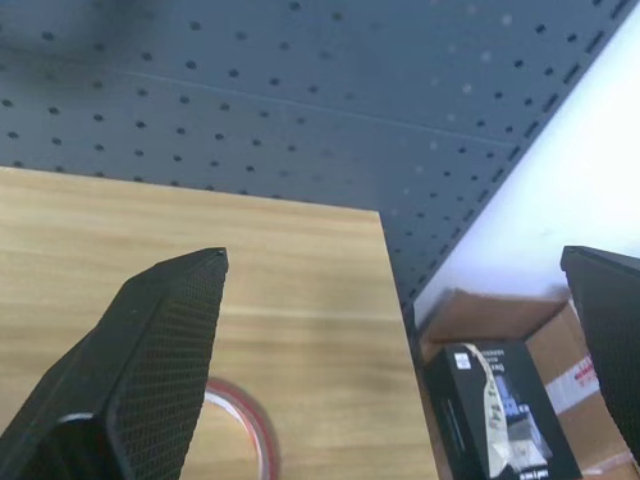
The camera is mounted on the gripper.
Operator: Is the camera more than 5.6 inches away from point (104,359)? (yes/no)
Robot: No
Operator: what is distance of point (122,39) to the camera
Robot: 10.8 inches, roughly.
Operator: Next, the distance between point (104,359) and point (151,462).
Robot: Close to 0.6 inches.
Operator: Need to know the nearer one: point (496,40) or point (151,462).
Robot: Closer: point (151,462)
